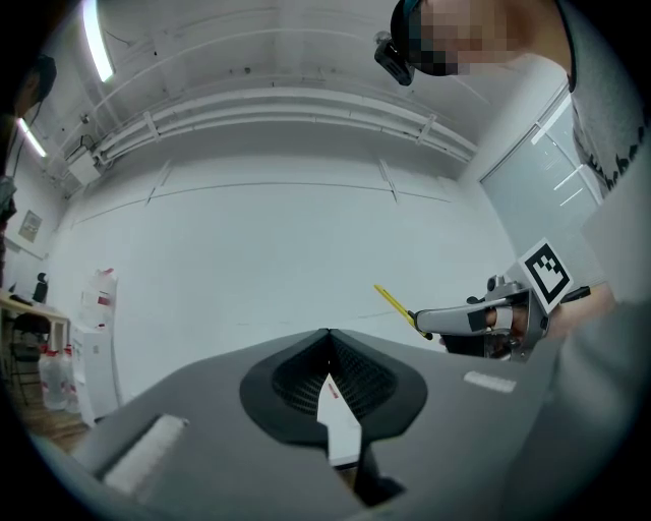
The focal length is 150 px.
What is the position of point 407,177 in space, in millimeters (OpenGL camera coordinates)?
(900, 898, -1479)

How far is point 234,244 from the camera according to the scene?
0.93m

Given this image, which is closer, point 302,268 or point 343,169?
point 302,268

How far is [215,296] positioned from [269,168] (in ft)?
3.79

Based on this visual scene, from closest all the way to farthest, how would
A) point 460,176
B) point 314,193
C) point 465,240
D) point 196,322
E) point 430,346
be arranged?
1. point 196,322
2. point 430,346
3. point 314,193
4. point 465,240
5. point 460,176

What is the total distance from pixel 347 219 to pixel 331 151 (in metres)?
0.93

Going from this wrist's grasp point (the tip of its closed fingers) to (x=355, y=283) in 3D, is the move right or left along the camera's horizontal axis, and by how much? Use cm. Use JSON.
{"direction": "right", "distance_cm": 17.7}

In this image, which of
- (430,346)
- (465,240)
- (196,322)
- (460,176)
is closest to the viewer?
(196,322)

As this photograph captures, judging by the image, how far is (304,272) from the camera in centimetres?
93.8

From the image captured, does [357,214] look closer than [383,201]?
Yes

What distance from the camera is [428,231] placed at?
1.23 m

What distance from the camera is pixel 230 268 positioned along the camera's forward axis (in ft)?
2.87

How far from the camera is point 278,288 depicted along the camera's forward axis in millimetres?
879

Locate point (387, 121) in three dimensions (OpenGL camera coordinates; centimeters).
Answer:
(58.1, 131.5, -112.8)

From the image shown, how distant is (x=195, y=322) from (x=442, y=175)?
9.893 ft

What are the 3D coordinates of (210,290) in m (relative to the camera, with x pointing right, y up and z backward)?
(-0.718, -0.201, -0.803)

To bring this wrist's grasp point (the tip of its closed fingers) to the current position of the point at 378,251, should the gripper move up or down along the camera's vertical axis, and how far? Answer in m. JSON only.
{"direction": "up", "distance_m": 0.098}

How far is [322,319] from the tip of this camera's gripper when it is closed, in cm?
80.0

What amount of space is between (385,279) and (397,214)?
614 millimetres

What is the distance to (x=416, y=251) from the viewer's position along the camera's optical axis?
112.3cm

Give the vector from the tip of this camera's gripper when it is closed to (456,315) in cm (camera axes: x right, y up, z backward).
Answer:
(12.2, -0.5, -1.2)

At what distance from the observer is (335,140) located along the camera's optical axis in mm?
1547

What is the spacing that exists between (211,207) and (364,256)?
123.3cm

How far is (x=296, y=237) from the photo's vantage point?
101.4cm

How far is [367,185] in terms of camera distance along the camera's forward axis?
51.17 inches

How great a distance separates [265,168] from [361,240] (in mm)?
1079

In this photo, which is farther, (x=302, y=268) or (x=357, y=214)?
(x=357, y=214)
